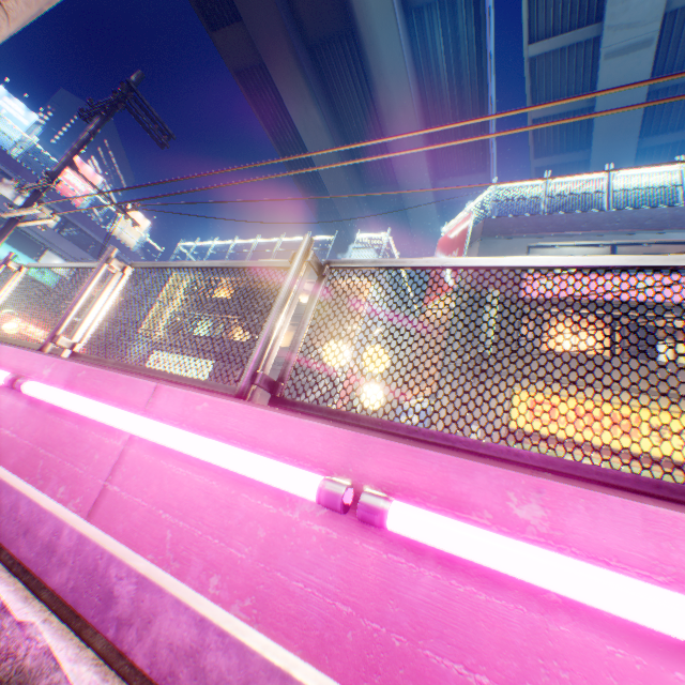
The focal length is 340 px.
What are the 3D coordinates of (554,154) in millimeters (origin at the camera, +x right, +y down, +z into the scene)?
(14413, -12743, 23234)

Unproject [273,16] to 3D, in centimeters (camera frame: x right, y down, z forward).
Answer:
(-412, -1946, 2045)

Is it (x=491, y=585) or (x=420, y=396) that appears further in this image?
(x=420, y=396)

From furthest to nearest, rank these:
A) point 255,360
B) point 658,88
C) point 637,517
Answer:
point 658,88, point 255,360, point 637,517

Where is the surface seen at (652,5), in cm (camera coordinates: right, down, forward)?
(1341, -1457, 1482)

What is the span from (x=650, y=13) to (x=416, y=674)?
24723 mm

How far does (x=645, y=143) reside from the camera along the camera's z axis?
20.6 metres

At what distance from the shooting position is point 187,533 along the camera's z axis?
1419 millimetres

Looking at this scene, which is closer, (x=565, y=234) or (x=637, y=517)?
(x=637, y=517)

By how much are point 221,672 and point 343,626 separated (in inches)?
19.1

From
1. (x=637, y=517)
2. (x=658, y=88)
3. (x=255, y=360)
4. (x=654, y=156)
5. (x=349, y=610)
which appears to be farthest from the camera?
(x=654, y=156)

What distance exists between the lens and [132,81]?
400 inches

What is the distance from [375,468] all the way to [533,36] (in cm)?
2594

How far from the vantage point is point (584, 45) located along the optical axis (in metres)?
17.8

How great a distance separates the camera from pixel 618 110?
3047 mm

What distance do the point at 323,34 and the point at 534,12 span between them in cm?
1200

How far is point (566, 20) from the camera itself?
17234 mm

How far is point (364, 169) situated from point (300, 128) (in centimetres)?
644

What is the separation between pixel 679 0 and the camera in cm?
1527

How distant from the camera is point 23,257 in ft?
90.7

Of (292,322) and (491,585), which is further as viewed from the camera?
(292,322)

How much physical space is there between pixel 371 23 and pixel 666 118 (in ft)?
57.6

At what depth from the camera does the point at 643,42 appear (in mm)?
15891
